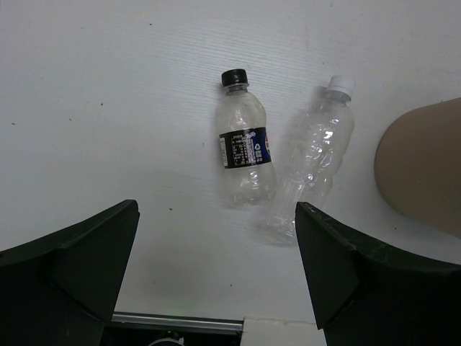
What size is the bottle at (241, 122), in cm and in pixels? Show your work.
Actual span ≈ 15.6 cm
Edge pixels: (233, 70), (254, 204)
Span in pixels = sqrt((254 - 233)^2 + (204 - 70)^2) = 136 px
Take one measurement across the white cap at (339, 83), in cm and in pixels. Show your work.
Actual span ≈ 2.9 cm
Edge pixels: (330, 81), (353, 88)
Span in pixels = sqrt((353 - 330)^2 + (88 - 81)^2) = 24 px
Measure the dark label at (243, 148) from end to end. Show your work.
Actual span ≈ 5.3 cm
Edge pixels: (222, 152), (268, 144)
Span in pixels = sqrt((268 - 222)^2 + (152 - 144)^2) = 47 px
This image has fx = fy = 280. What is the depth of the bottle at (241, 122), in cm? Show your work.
Depth = focal length * actual span / span in pixels = 280 * 15.6 / 136 = 32.1 cm
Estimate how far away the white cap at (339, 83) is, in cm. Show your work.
Depth = focal length * actual span / span in pixels = 280 * 2.9 / 24 = 33.8 cm
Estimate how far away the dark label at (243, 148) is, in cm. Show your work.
Depth = focal length * actual span / span in pixels = 280 * 5.3 / 47 = 31.6 cm
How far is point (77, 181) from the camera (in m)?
0.356
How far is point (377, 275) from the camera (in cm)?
6.9
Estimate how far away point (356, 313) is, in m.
0.080
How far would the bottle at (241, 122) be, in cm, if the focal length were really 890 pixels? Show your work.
Depth = focal length * actual span / span in pixels = 890 * 15.6 / 136 = 102.1 cm
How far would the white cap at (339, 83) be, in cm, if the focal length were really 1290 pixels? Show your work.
Depth = focal length * actual span / span in pixels = 1290 * 2.9 / 24 = 155.9 cm
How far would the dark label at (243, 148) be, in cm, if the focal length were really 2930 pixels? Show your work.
Depth = focal length * actual span / span in pixels = 2930 * 5.3 / 47 = 330.4 cm
